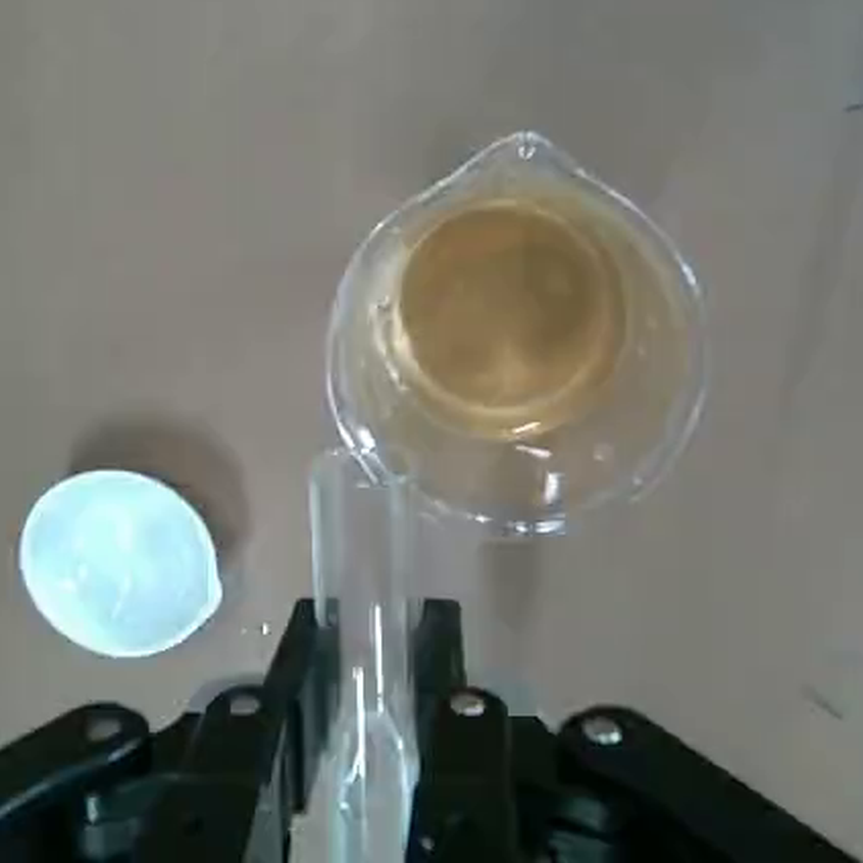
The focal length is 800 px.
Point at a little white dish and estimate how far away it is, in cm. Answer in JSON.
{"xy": [117, 564], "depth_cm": 26.5}
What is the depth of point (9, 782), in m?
0.092
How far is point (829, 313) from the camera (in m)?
0.252
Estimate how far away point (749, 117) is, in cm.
23.8
